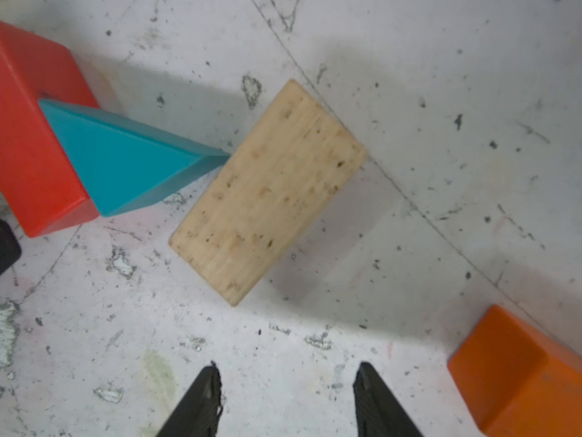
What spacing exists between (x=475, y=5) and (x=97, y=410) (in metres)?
0.221

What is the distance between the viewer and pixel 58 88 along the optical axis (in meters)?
0.102

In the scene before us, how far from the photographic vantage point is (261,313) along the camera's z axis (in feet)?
0.418

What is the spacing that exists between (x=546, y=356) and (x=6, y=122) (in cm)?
17.4

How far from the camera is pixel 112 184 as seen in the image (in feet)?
0.306

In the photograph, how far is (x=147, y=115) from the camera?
0.388 feet

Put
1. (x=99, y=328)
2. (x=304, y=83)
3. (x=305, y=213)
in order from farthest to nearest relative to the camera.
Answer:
1. (x=99, y=328)
2. (x=304, y=83)
3. (x=305, y=213)

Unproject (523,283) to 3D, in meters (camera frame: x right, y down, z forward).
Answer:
(0.083, 0.021, 0.112)

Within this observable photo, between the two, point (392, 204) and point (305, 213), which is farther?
point (392, 204)

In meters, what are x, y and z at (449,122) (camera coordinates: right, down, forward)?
(0.054, -0.031, 0.105)

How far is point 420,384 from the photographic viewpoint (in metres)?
0.124

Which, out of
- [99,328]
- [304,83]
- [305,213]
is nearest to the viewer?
[305,213]

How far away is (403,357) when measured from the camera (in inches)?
4.84

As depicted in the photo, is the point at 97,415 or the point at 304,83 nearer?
the point at 304,83

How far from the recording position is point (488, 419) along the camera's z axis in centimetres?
9.4

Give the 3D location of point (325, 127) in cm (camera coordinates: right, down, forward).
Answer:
(0.9, -2.3, 8.2)

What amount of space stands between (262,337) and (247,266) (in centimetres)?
4.9

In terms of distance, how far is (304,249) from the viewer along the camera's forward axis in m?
0.120

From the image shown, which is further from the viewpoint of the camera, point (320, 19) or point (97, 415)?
point (97, 415)

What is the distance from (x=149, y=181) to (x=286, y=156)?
1.67 inches

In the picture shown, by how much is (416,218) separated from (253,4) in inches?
3.61

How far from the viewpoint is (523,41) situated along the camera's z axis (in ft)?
0.320

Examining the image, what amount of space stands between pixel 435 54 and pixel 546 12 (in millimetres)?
33
